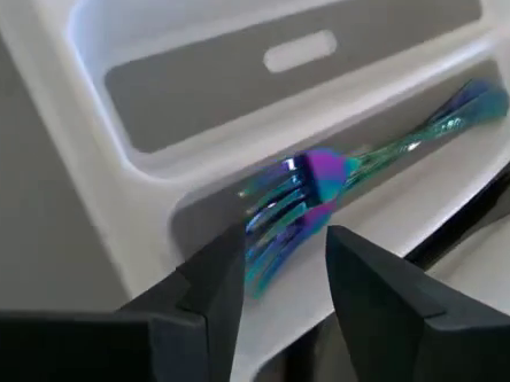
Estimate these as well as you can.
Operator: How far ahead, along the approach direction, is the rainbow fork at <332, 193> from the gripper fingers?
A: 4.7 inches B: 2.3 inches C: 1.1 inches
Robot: B: 2.3 inches
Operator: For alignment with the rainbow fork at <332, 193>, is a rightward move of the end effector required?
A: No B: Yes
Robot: B: Yes
